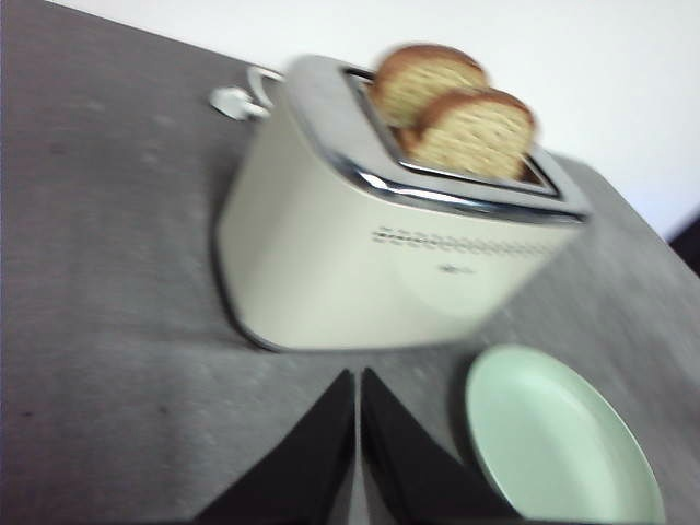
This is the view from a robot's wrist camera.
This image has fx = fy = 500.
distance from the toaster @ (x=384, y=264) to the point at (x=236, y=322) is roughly 14.3 cm
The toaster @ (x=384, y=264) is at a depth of 32.3 cm.
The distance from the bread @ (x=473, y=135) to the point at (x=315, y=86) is 10.9 cm.
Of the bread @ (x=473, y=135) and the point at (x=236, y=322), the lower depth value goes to the bread @ (x=473, y=135).
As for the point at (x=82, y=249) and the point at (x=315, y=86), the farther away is the point at (x=82, y=249).
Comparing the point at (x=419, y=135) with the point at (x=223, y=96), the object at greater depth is the point at (x=223, y=96).
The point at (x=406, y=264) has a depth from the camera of 33.1 cm.
